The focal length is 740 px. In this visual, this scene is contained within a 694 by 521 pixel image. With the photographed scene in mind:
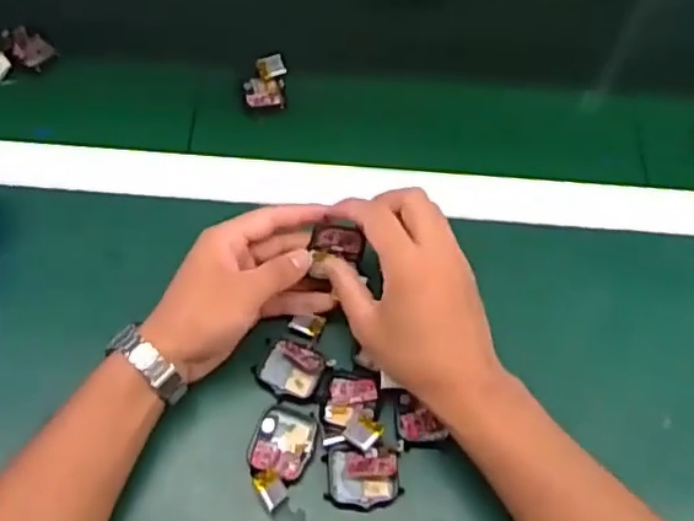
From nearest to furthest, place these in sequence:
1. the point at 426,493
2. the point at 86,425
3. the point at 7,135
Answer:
the point at 86,425
the point at 426,493
the point at 7,135

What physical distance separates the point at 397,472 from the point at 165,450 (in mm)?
150

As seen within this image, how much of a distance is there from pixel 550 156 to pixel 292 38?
238mm

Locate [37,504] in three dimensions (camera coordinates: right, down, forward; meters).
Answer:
(-0.174, 0.137, 0.413)

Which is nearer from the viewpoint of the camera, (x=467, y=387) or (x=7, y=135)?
(x=467, y=387)

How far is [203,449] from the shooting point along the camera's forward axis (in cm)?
48.3

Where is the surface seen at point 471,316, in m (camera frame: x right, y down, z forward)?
(0.073, 0.033, 0.444)

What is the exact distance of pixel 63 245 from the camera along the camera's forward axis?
551 millimetres

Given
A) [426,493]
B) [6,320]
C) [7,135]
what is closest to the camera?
[426,493]

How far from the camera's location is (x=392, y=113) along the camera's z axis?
629mm

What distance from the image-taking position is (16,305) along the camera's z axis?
21.01 inches

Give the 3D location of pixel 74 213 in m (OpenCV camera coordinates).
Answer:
(-0.208, -0.036, 0.553)

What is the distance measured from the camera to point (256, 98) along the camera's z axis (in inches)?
23.85

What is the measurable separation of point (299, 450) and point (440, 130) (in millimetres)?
300

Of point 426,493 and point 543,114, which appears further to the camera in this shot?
point 543,114

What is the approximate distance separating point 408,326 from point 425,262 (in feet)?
0.127

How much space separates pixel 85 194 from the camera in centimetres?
55.6

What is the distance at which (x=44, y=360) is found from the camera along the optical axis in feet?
1.786

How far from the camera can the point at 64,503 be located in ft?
1.379

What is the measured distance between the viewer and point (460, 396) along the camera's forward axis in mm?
429

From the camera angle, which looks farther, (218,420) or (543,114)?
(543,114)

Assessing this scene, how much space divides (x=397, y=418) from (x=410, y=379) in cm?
5.9

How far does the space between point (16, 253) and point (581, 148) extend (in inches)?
17.90
